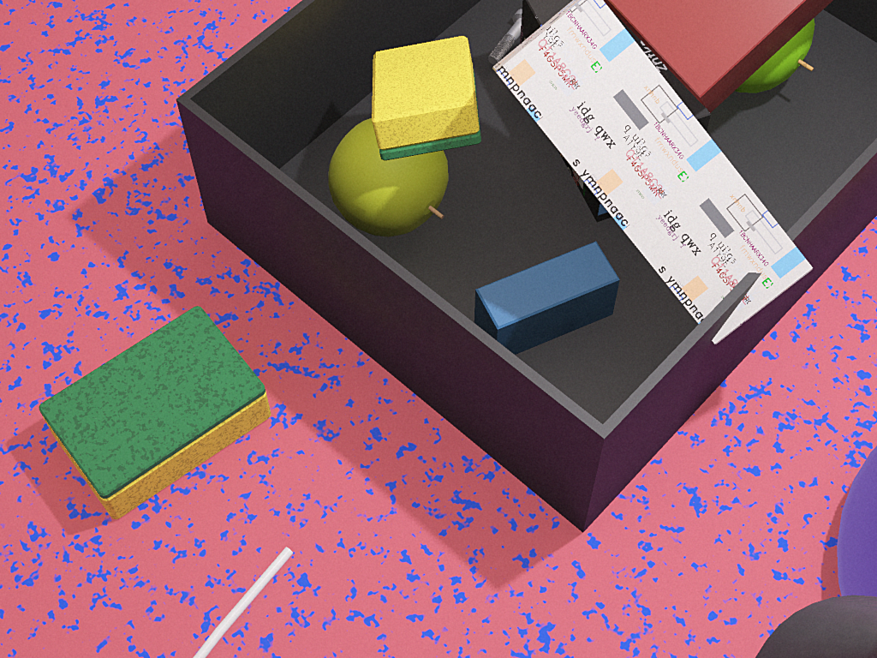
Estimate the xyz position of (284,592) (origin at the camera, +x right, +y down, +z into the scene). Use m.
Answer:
(-0.082, 0.140, 0.767)

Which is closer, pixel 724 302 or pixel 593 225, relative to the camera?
pixel 724 302

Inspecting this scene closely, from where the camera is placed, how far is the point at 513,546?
779 millimetres

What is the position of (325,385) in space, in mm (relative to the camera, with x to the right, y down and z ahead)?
(-65, 32, 828)

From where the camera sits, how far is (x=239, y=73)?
801mm

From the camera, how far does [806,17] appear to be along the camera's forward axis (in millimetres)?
816

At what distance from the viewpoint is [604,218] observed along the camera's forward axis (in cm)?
87.8

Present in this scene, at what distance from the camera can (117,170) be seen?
90.3 centimetres

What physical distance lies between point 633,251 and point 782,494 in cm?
17.3

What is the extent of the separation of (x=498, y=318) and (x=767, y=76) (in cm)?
24.1

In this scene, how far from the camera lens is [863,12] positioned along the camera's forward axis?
0.939m

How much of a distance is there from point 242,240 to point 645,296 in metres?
0.242

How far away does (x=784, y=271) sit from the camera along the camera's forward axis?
723mm

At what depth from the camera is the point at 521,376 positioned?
0.699 meters

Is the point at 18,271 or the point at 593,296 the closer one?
the point at 593,296

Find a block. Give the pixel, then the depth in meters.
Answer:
[548, 299], 0.805 meters

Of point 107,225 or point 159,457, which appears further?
point 107,225

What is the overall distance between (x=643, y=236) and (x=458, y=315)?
102 millimetres
